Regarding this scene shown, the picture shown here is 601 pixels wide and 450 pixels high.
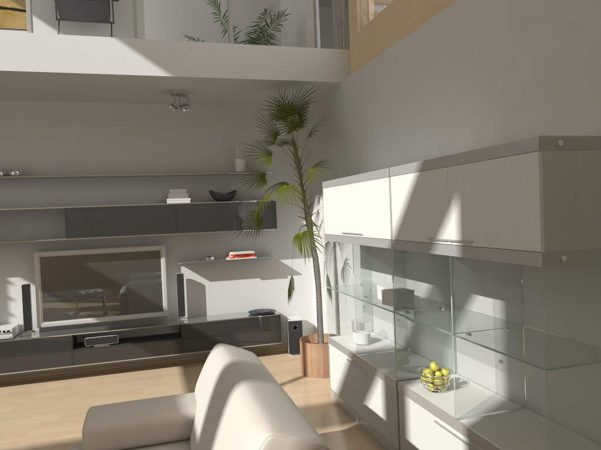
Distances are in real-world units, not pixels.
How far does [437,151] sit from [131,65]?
2599mm

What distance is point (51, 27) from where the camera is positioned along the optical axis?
16.7 ft

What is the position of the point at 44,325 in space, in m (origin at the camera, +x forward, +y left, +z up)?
(5.02, 2.47, -0.97)

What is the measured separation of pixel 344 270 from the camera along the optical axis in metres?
4.25

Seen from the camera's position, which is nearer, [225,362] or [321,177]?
[225,362]

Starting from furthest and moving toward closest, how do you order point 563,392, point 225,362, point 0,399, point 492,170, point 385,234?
point 0,399, point 385,234, point 225,362, point 492,170, point 563,392

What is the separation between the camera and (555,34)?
229 cm

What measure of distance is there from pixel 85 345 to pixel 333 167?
292cm

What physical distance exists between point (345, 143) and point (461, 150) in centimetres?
182

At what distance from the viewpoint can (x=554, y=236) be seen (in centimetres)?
189

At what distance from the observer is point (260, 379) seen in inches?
85.8

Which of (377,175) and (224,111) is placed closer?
(377,175)

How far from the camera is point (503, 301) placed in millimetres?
2539

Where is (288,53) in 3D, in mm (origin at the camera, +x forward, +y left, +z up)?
(4635, 107, 1534)

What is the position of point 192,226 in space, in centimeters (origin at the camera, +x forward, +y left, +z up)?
(520, 108, -1)

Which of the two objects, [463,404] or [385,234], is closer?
[463,404]

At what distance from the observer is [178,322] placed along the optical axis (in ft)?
17.2

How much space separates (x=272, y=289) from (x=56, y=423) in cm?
251

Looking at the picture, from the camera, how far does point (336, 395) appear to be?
4089 millimetres

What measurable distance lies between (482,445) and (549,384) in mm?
565

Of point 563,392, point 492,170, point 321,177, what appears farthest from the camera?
point 321,177

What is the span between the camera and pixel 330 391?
4391 mm

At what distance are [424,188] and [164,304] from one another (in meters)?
3.51
